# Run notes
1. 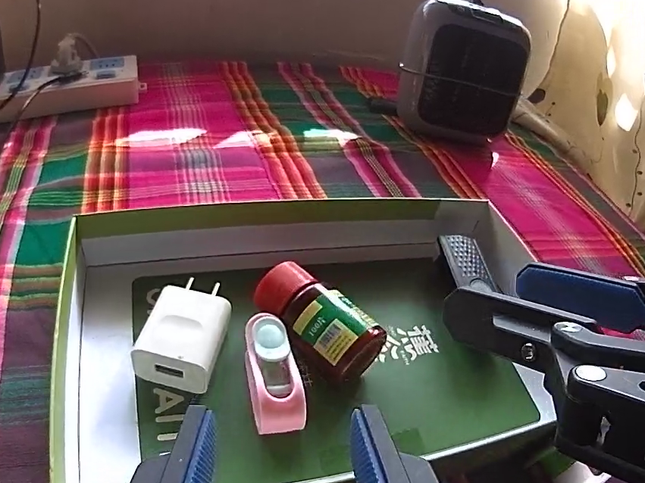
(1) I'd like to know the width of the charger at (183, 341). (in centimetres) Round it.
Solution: 3
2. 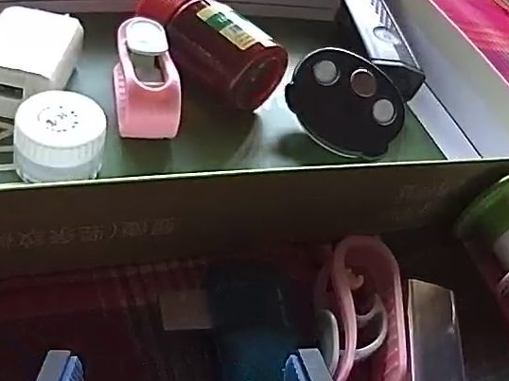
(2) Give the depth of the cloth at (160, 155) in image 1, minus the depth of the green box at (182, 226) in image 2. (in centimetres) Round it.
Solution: 16
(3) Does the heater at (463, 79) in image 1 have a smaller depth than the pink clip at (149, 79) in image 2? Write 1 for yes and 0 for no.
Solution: 0
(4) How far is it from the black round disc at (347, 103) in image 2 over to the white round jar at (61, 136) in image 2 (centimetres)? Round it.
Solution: 11
